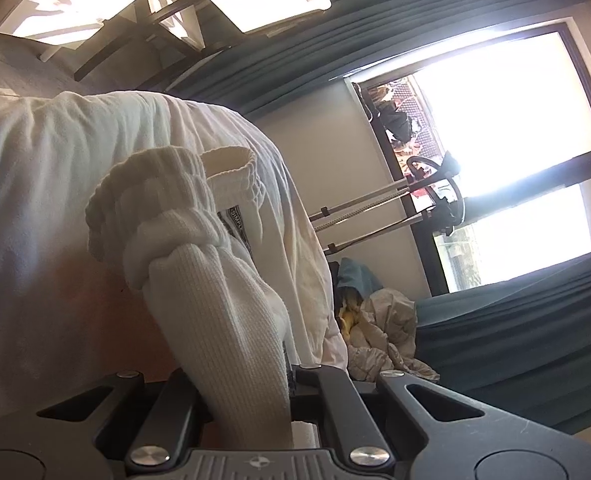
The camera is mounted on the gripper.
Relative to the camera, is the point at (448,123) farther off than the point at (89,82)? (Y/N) Y
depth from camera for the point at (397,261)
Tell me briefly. 1.87 m or so.
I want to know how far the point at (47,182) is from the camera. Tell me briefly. Somewhere near 0.18 m.
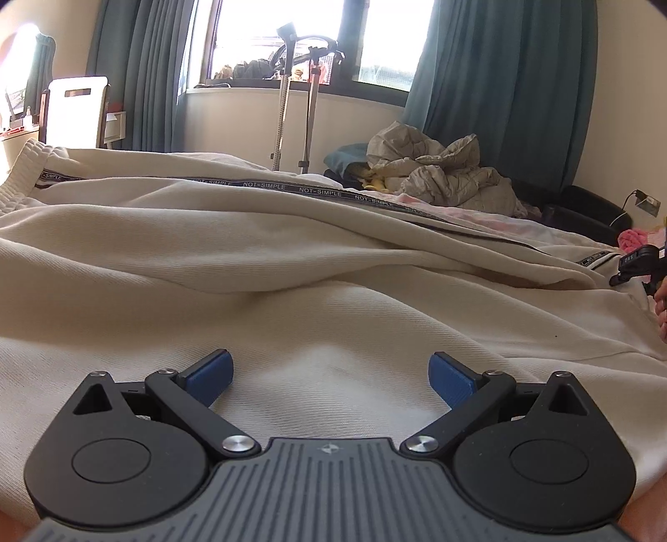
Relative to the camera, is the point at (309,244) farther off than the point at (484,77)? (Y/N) N
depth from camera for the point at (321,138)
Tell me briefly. 1.52 m or so.
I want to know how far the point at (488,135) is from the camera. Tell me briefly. Somewhere near 1.43 m.
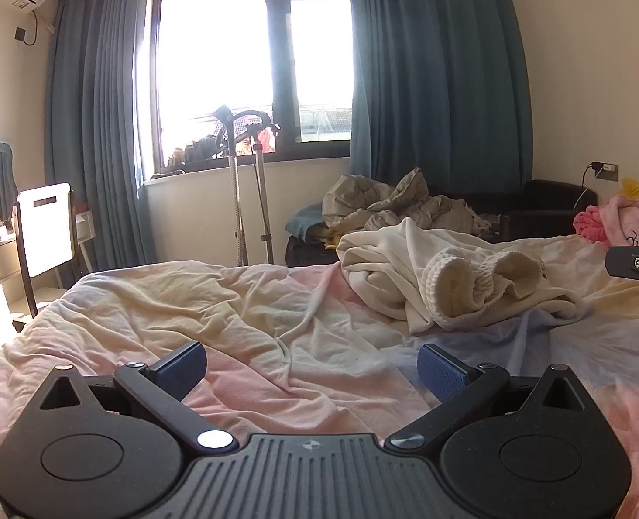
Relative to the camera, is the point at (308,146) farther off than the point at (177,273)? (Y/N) Y
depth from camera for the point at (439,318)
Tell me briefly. 0.37 m or so.
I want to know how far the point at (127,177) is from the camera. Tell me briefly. Somewhere near 1.54 m.
